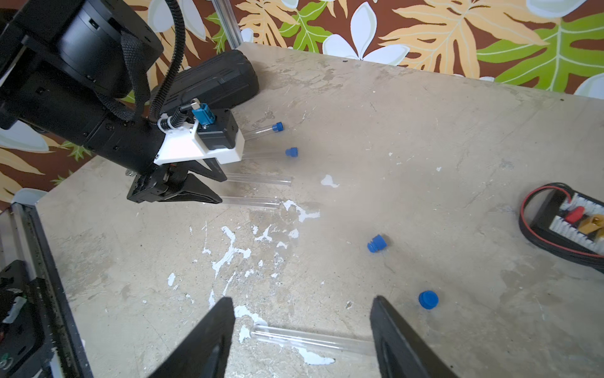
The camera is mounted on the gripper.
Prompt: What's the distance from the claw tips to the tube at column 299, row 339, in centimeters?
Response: 18.0 centimeters.

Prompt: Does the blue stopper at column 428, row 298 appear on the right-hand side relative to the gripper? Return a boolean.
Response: true

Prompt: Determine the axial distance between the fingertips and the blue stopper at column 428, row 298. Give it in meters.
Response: Looks like 0.089 meters.

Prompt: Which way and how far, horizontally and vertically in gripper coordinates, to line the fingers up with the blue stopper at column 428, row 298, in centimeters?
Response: You'd move 13.3 centimeters to the right and 10.7 centimeters down.

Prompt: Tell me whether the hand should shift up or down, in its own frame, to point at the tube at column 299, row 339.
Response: For pointing at the tube at column 299, row 339, the required vertical shift in the gripper's frame is down.

